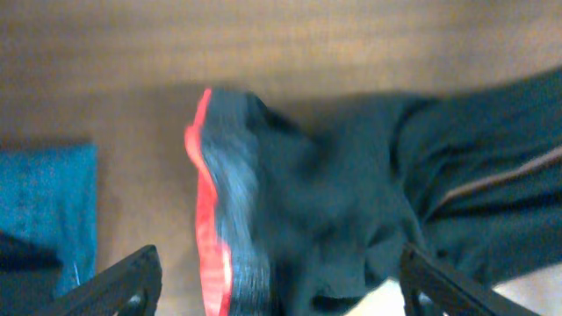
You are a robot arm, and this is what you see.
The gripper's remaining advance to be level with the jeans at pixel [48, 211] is 15.8cm.
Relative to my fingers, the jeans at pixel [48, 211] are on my left.
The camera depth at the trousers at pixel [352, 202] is 30.6cm.
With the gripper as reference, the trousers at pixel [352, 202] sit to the right.
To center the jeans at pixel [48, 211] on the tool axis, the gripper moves 23.2cm left and 9.9cm down.
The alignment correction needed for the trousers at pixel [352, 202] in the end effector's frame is 7.6cm right and 10.4cm down.
